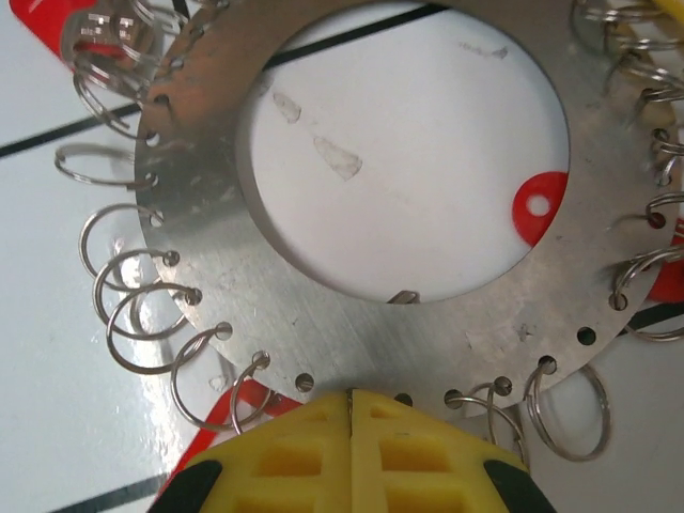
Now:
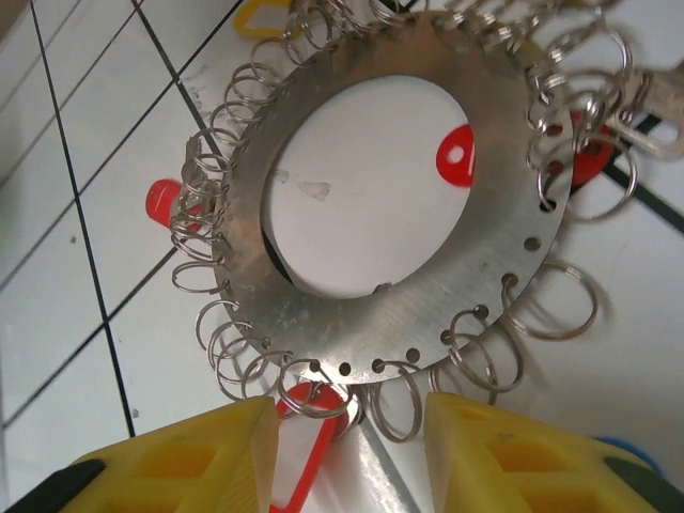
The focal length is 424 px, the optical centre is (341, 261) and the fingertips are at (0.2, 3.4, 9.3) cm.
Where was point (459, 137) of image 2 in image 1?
[550, 186]
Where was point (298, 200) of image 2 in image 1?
[307, 160]
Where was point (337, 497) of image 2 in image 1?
out of view
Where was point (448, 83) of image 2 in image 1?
[564, 91]
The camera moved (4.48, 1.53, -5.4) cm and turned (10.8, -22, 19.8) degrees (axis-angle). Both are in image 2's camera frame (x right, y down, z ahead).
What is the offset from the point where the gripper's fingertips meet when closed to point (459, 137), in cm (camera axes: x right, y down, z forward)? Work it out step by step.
Match in image 1: (550, 186)
Lens distortion: small
Without the rotation = (550, 186) rotated by (-10.8, 22, -19.8) degrees = (756, 138)
Shift in x = 756 - 459 = 297 px
Pixels from centre = 756 - 341 = 415 px
Depth = (focal length * move right - pixels from centre * move ahead) / shift = (424 * 4.48 - 415 * (-5.4)) / 297 = (1899.52 - (-2241)) / 297 = 4140.52 / 297 = 13.9 cm
Right of the camera = (x - centre x) * depth / focal length = (459 - 341) * 13.9 / 424 = 3.9 cm
Down from the camera = (y - centre y) * depth / focal length = (137 - 261) * 13.9 / 424 = -4.1 cm
From the fingertips = (right, down, depth) - fingertips = (3.9, -4.1, 13.9) - (0.2, 3.4, 9.3) = (3.7, -7.5, 4.6) cm
Would closing now pinch that exact spot? no
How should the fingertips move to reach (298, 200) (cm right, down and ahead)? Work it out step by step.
Match in image 1: (307, 160)
Lens distortion: small
Without the rotation = (307, 160) rotated by (-10.8, 22, -19.8) degrees = (450, 228)
Shift in x = 450 - 298 = 152 px
Pixels from centre = 450 - 341 = 109 px
Depth = (focal length * move right - pixels from centre * move ahead) / shift = (424 * 4.48 - 109 * (-5.4)) / 152 = (1899.52 - (-588.6)) / 152 = 2488.12 / 152 = 16.4 cm
Right of the camera = (x - centre x) * depth / focal length = (298 - 341) * 16.4 / 424 = -1.7 cm
Down from the camera = (y - centre y) * depth / focal length = (200 - 261) * 16.4 / 424 = -2.4 cm
From the fingertips = (right, down, depth) - fingertips = (-1.7, -2.4, 16.4) - (0.2, 3.4, 9.3) = (-1.9, -5.8, 7.1) cm
Would closing now pinch that exact spot? no
